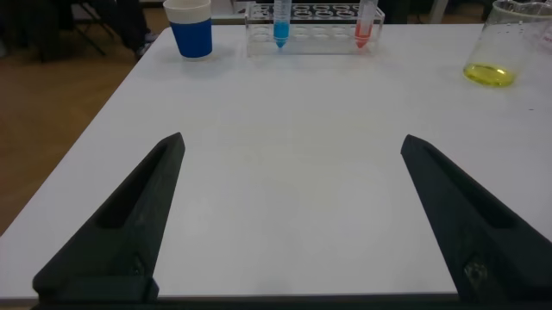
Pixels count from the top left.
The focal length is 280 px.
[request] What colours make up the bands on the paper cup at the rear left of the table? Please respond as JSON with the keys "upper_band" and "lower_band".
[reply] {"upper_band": "white", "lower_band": "blue"}
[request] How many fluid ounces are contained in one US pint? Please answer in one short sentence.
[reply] One US pint contains 16 US fluid ounces.
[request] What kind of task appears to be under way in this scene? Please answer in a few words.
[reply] Handling laboratory-style tubes and containers
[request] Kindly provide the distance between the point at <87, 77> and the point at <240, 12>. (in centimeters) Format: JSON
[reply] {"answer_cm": 118.4}
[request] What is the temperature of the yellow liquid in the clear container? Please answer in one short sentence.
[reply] The temperature of the yellow liquid cannot be determined from the photo.
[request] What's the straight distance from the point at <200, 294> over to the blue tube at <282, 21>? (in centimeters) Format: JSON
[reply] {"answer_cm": 43.1}
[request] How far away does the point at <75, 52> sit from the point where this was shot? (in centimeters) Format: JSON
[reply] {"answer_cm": 224.4}
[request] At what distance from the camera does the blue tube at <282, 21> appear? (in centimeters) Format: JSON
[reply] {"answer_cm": 47.3}
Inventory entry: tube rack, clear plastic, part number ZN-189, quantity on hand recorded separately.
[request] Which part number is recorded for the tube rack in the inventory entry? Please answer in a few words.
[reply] Part number ZN-189
